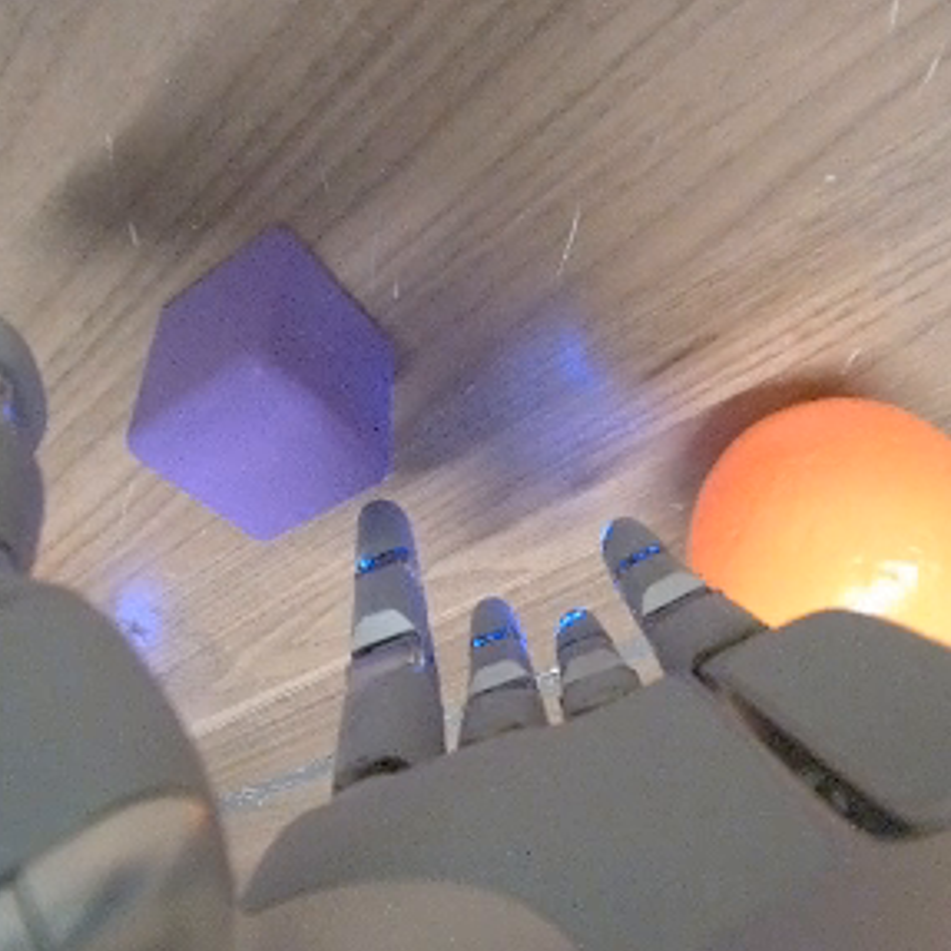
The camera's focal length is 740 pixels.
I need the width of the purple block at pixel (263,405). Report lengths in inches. about 2 inches
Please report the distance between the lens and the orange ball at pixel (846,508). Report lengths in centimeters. about 16 centimeters
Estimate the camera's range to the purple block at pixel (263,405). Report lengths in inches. about 6 inches
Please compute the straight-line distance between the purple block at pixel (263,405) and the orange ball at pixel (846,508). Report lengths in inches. about 5 inches
